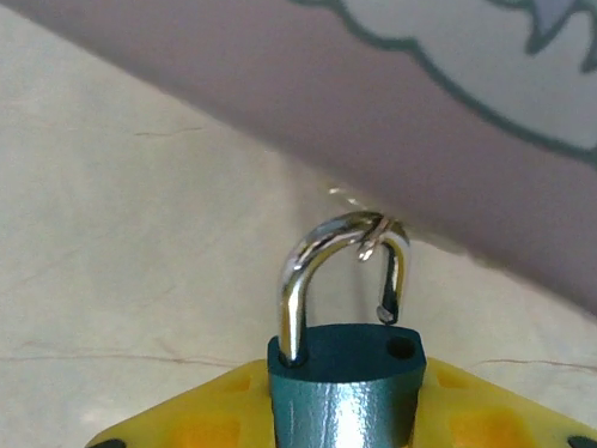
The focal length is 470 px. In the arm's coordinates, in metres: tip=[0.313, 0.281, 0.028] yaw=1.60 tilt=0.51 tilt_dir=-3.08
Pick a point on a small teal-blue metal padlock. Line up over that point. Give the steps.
Small teal-blue metal padlock: pixel (345, 380)
Spot straight below the gripper: (342, 388)
Gap right in the picture ≈ 0.001 m
Gap up in the picture ≈ 0.008 m
Picture right, in the arm's axes = (cos(yaw), sin(yaw)) = (cos(1.60), sin(1.60)) = (-0.029, 1.000)
Picture up, in the arm's axes = (-sin(yaw), cos(yaw)) = (-1.000, -0.029)
Move = gap right × picture right + gap up × picture up = 0.001 × (-0.029, 1.000) + 0.008 × (-1.000, -0.029) = (-0.008, 0.001) m
Target = tip + move = (0.313, 0.281) + (-0.008, 0.001) = (0.305, 0.282) m
Distance to move = √((-0.008)² + 0.001²) = 0.008 m
Lined up before moving (within 0.02 m)? 0.008 < 0.02, so yes
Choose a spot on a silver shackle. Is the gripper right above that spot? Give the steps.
Silver shackle: pixel (369, 230)
Spot straight below the gripper: (342, 388)
Gap right in the picture ≈ 0.006 m
Gap up in the picture ≈ 0.031 m
Picture right, in the arm's axes = (cos(yaw), sin(yaw)) = (cos(1.60), sin(1.60)) = (-0.029, 1.000)
Picture up, in the arm's axes = (-sin(yaw), cos(yaw)) = (-1.000, -0.029)
Move = gap right × picture right + gap up × picture up = 0.006 × (-0.029, 1.000) + 0.031 × (-1.000, -0.029) = (-0.031, 0.005) m
Target = tip + move = (0.313, 0.281) + (-0.031, 0.005) = (0.282, 0.286) m
Distance to move = √((-0.031)² + 0.005²) = 0.031 m
Lined up (within 0.02 m)? 0.031 ≥ 0.02, so no
